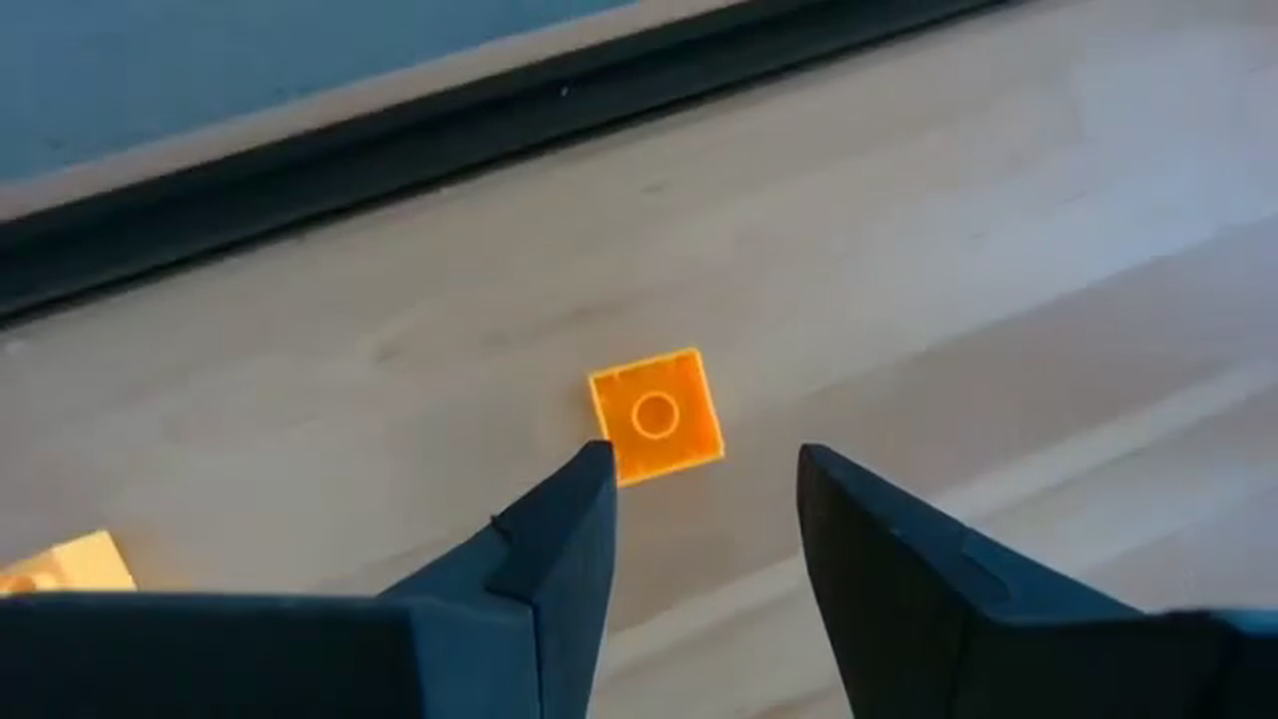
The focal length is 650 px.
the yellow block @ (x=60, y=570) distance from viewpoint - 6 in
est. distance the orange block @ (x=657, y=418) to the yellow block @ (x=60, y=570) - 6 in
